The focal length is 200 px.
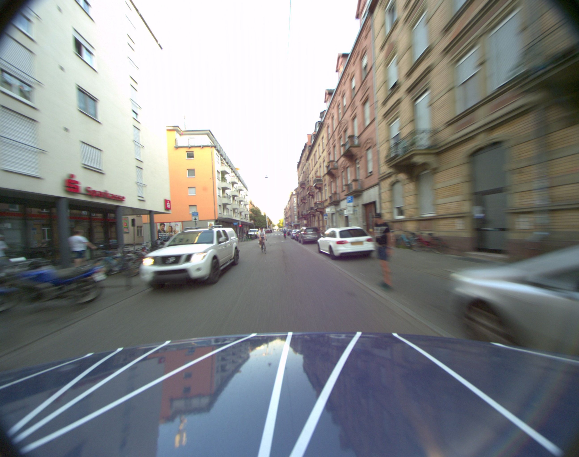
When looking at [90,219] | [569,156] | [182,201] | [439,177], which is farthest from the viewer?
[182,201]

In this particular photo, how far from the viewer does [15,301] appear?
4.33 m

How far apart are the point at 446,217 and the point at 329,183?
62.3ft

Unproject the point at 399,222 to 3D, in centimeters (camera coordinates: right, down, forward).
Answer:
(615, -44, 1145)

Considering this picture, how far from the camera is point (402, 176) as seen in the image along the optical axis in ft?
36.4

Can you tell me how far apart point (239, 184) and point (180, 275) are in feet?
155

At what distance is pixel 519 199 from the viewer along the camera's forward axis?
228 inches

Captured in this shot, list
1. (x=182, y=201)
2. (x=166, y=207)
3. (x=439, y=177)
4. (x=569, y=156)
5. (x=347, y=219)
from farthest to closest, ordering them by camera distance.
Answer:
(x=182, y=201), (x=347, y=219), (x=166, y=207), (x=439, y=177), (x=569, y=156)

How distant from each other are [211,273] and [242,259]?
19.4 feet

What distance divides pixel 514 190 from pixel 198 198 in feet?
106

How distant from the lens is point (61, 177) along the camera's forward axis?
895 centimetres

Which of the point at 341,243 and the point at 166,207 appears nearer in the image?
the point at 341,243

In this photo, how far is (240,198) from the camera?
164 ft

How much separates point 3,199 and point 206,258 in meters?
9.86

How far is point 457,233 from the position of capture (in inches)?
311

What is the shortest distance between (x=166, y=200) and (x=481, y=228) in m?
20.3

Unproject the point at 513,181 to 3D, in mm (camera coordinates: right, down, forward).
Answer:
(6476, -1438, 5897)

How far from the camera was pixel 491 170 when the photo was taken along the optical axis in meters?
6.79

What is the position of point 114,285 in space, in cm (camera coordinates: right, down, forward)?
(-594, 185, 684)

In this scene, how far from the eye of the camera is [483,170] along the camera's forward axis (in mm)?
7192

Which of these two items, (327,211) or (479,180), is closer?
(479,180)

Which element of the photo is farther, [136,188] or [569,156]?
[136,188]

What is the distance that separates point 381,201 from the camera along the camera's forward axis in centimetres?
1335
